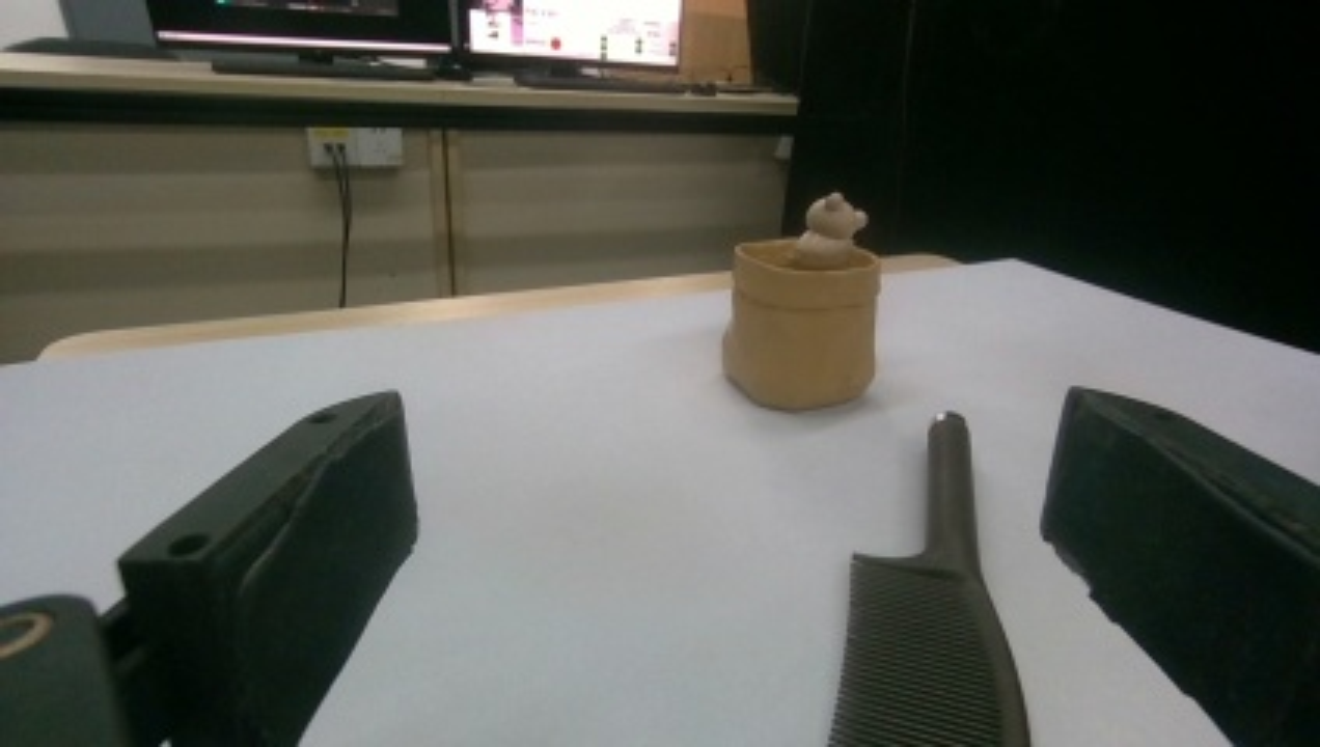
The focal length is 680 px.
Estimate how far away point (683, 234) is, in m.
1.823
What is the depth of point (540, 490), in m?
0.282
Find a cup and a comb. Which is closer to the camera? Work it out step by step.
Cup: at (801, 325), depth ≈ 33.6 cm
Comb: at (929, 620), depth ≈ 21.8 cm
Depths: 21.8 < 33.6
Answer: comb
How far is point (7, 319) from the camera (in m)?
1.149
